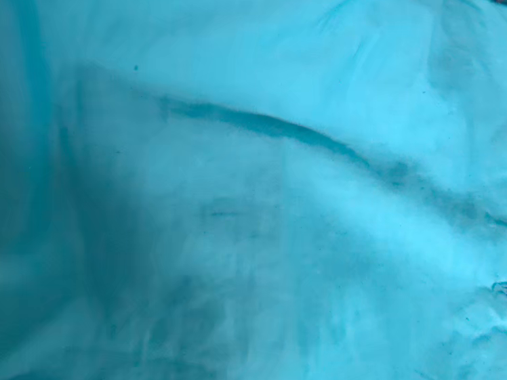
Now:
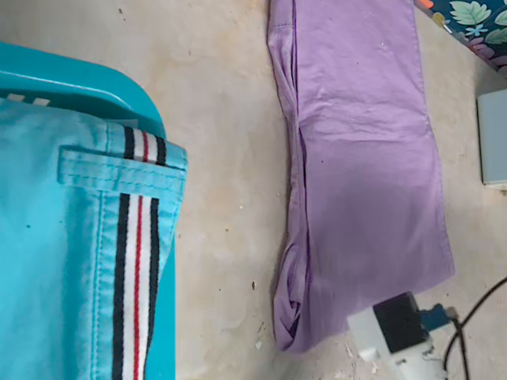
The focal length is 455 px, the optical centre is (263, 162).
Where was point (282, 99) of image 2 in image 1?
out of view
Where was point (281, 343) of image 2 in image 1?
hidden
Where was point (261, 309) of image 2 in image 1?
hidden
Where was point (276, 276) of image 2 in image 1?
hidden
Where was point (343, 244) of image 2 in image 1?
out of view
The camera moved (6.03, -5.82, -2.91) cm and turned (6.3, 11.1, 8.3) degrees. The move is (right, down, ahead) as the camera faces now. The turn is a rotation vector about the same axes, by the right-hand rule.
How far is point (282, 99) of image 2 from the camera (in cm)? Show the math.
Match in image 1: out of view, so can't triangulate
Depth ≈ 42.5 cm
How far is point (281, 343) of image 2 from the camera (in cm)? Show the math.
Match in image 1: hidden, so can't triangulate
Depth ≈ 37.9 cm
